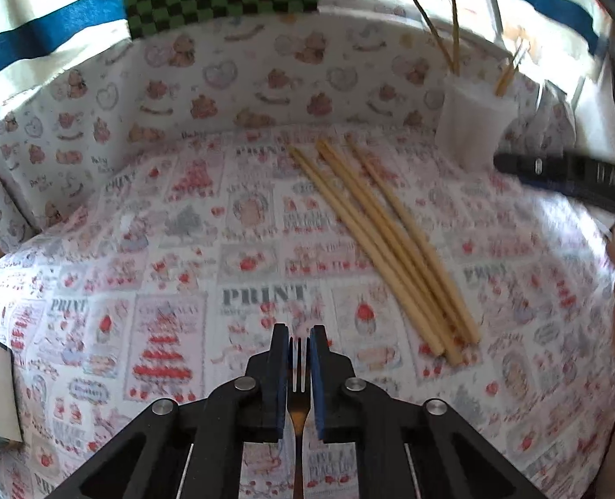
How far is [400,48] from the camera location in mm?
225

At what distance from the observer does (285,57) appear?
22.4cm

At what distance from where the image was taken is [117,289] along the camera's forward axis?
6.22 inches

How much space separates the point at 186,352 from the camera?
13.7 centimetres

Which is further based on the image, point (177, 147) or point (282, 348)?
point (177, 147)

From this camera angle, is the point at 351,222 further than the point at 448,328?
Yes

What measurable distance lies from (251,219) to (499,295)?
0.681 ft

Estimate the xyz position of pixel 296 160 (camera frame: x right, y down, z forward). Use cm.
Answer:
(-1.0, -8.7, 24.9)

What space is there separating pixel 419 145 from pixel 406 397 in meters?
0.283

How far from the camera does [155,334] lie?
0.142 metres

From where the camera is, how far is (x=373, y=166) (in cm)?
25.4

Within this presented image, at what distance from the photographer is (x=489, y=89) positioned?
244 mm

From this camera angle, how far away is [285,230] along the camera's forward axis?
0.645 ft

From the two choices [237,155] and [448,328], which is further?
[237,155]

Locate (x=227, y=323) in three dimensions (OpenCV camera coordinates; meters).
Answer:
(-0.048, 0.045, 0.150)

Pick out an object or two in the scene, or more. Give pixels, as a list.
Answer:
- small metal fork [297,412]

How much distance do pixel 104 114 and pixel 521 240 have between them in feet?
1.542

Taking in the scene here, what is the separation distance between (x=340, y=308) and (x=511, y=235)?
20.0cm
